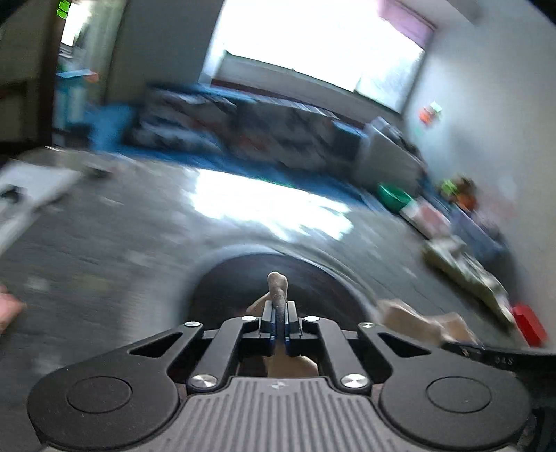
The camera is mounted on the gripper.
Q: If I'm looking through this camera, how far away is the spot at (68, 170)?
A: 35.0 cm
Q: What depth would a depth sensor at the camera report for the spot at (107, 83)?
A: 136.2 cm
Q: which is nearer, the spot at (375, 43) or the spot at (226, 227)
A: the spot at (226, 227)
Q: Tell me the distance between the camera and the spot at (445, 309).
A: 37.4 cm
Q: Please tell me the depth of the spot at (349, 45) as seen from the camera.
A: 203.5 cm
